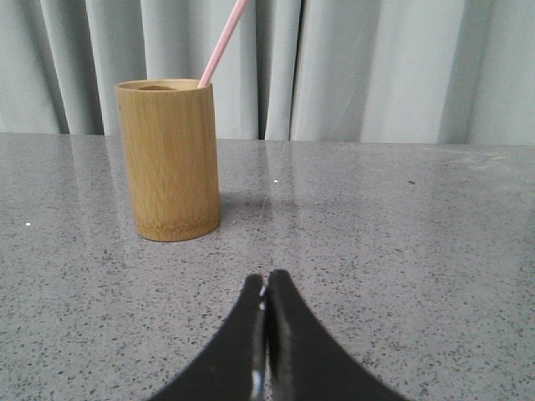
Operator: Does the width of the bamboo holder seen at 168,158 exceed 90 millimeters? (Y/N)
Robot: N.
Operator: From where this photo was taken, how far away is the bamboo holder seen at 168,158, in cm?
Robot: Maybe 32.4 centimeters.
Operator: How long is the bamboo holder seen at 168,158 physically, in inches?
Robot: That's around 5.8 inches.
